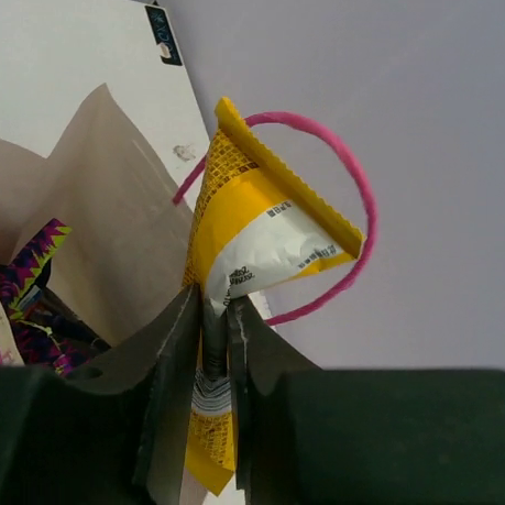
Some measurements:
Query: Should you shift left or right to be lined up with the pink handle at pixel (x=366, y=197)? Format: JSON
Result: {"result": "right"}
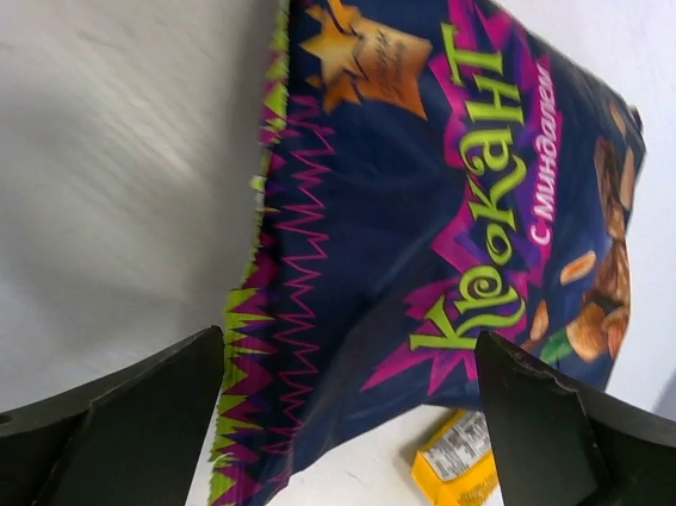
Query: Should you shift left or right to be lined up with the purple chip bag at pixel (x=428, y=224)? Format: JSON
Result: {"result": "right"}
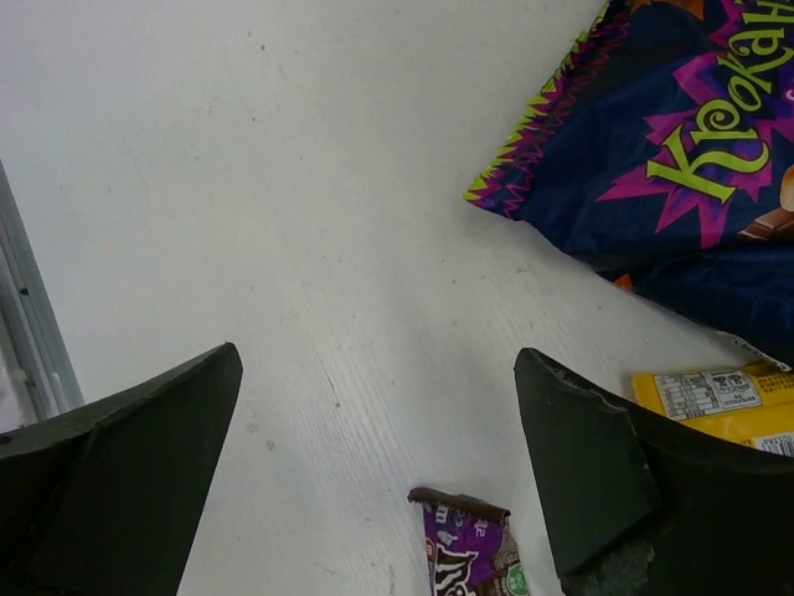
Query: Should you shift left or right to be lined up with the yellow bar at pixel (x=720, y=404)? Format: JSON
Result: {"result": "right"}
